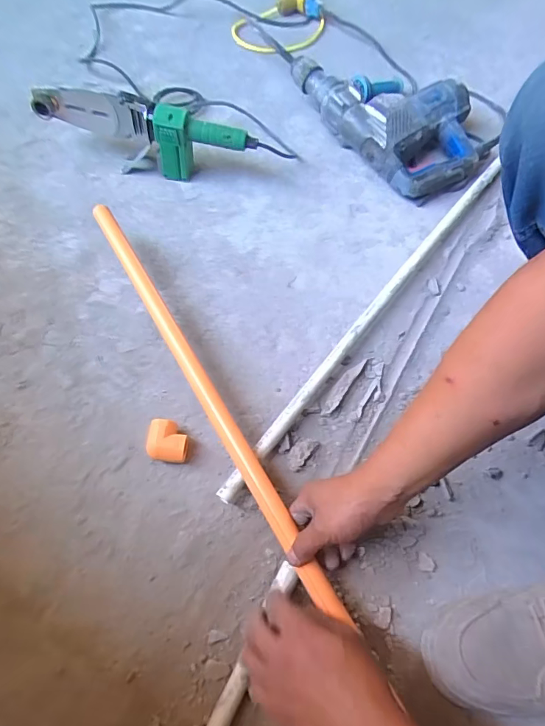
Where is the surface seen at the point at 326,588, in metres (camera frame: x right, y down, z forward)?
(0.056, 0.235, 0.450)

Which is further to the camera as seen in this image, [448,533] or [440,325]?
[440,325]

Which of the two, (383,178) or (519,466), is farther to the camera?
(383,178)

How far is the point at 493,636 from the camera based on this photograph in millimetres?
434

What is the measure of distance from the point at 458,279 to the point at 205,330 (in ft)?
1.424

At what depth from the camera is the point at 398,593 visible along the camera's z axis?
50.5 cm

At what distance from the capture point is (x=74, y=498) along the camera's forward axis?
0.530 m

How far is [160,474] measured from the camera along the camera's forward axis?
55.1 cm

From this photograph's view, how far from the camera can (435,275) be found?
731 millimetres

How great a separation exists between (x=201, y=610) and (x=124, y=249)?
478 mm

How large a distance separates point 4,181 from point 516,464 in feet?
3.128

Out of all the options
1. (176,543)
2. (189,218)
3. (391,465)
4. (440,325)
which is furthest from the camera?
(189,218)

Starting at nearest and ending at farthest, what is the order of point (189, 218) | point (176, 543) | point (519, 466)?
1. point (176, 543)
2. point (519, 466)
3. point (189, 218)

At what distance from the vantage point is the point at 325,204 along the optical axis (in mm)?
808

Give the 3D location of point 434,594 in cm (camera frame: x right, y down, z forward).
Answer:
(18.9, 27.1, 50.5)

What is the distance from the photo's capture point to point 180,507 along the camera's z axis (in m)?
0.534

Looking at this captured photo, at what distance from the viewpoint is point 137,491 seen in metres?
0.540

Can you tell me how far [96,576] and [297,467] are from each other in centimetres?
26.6

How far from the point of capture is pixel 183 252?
0.727 meters

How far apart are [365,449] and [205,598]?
0.870 feet

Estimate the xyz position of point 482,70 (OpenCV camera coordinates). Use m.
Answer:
(0.553, -0.770, 1.136)

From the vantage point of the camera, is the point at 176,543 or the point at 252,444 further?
the point at 252,444

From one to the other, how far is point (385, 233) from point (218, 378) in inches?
16.40
